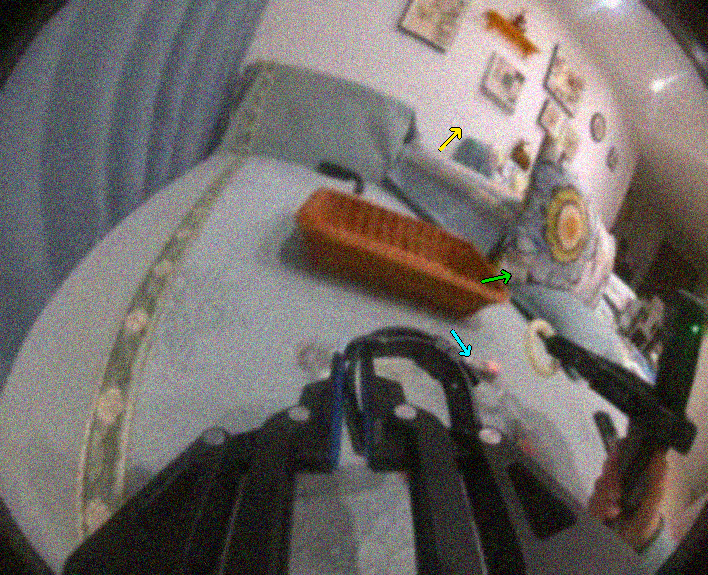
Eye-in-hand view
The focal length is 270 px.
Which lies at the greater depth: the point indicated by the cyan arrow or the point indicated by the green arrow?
the point indicated by the green arrow
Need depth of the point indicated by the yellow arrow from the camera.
approximately 1.278 meters
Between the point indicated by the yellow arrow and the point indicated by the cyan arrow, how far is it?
approximately 1.488 meters
